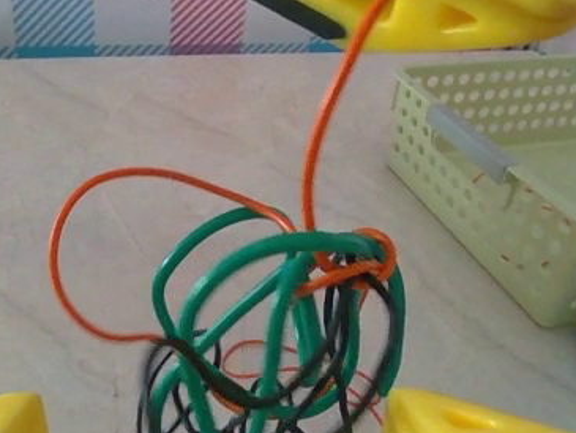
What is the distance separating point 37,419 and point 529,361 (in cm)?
33.4

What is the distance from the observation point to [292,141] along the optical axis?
536 mm

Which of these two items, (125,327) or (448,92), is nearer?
(125,327)

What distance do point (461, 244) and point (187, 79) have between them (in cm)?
31.1

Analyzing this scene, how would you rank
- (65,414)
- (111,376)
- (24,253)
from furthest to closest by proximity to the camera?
(24,253), (111,376), (65,414)

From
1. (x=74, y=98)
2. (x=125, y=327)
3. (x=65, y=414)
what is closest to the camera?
(x=65, y=414)

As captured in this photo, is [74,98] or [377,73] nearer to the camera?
[74,98]

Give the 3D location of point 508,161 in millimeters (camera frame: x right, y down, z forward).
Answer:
(127, -32, 380)

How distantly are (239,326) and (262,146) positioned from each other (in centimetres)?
20.6

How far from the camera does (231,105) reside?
57.3 cm

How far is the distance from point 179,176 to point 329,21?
353 millimetres

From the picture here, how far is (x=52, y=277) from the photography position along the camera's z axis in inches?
14.12

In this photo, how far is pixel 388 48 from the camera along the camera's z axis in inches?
3.91

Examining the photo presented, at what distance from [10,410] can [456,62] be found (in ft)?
1.567

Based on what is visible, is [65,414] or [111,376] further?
[111,376]

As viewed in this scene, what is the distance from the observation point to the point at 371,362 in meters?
0.351

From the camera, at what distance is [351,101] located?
24.10 inches

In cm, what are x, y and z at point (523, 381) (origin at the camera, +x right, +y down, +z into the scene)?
(12.5, 8.9, 35.7)

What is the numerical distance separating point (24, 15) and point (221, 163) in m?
0.323

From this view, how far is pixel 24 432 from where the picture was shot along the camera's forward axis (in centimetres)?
8.2

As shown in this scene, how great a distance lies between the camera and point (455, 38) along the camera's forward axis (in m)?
0.090

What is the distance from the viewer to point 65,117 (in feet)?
1.693

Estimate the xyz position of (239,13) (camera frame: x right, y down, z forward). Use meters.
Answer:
(-0.058, -0.237, 0.713)
